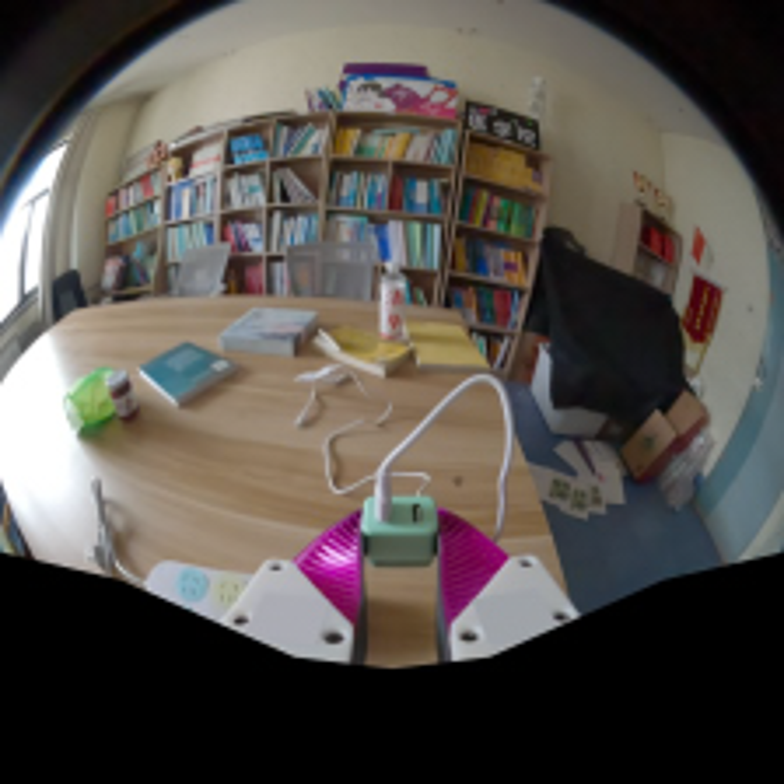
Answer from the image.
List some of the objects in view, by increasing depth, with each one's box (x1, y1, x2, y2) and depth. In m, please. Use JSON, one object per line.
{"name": "teal book", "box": [140, 343, 238, 406], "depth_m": 0.554}
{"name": "white charging cable", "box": [294, 364, 430, 497], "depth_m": 0.620}
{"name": "white bottle", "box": [378, 262, 406, 340], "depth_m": 0.704}
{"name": "gray book", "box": [220, 308, 318, 357], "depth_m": 0.705}
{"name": "yellow book", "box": [312, 326, 410, 378], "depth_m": 0.720}
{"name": "yellow book", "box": [406, 322, 490, 371], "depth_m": 0.763}
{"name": "yellow book", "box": [388, 133, 413, 161], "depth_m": 1.443}
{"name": "gray chair", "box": [284, 242, 378, 301], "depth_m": 1.456}
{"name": "wooden bookshelf", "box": [441, 130, 553, 378], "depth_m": 1.469}
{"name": "cardboard box", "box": [532, 343, 606, 438], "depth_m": 1.524}
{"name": "gray chair", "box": [168, 242, 231, 298], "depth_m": 1.747}
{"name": "wooden bookshelf", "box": [326, 112, 462, 304], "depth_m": 1.918}

